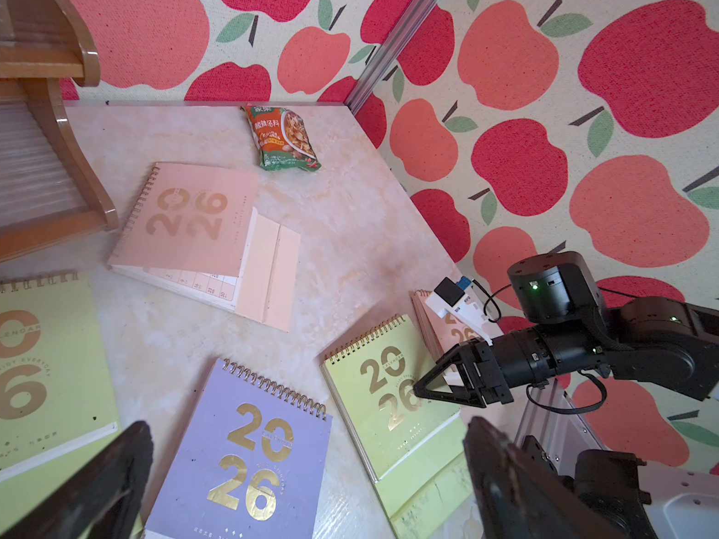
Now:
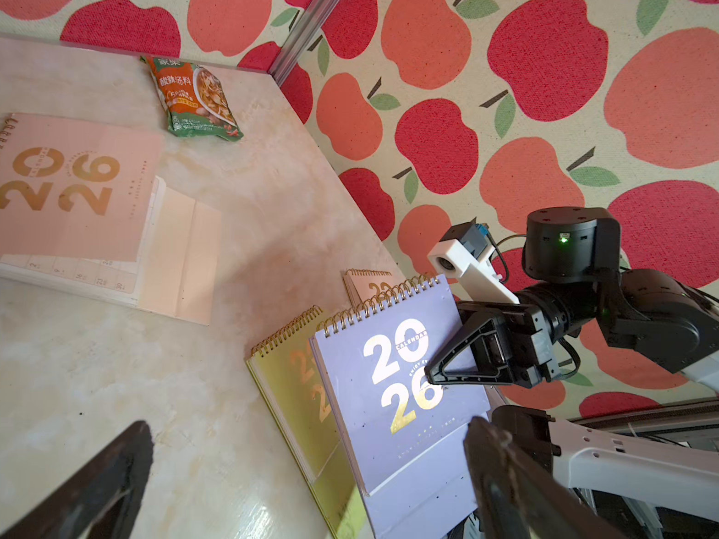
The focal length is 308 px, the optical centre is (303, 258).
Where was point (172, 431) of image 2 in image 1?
[258, 416]
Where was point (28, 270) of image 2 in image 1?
[164, 279]
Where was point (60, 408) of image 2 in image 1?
[182, 384]
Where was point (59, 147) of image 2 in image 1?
[186, 187]
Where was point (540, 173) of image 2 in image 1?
[647, 193]
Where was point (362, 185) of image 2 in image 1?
[435, 206]
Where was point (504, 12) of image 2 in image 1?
[598, 26]
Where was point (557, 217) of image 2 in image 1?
moved
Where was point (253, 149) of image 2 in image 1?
[329, 176]
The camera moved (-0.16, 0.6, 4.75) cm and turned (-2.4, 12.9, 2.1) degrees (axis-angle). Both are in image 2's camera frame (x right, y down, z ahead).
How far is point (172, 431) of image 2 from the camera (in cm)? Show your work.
Same point in image 1: (258, 416)
Lens distortion: small, but non-square pixels can throw off triangulation
Depth ≈ 26.6 cm
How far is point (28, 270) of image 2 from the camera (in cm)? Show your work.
Same point in image 1: (164, 279)
Lens distortion: small
With the camera's turn undone = (164, 279) rotated by (2.4, -12.9, -2.1) degrees = (71, 275)
Parallax in x = 71 - 28 = 43 px
Pixels from centre = 71 - 303 = -232 px
Depth = (focal length · move right - pixels from centre · move ahead) / parallax = (308 · (-0.16) - (-232) · 4.75) / 43 = (-49.28 - (-1102)) / 43 = 1052.72 / 43 = 24.5 cm
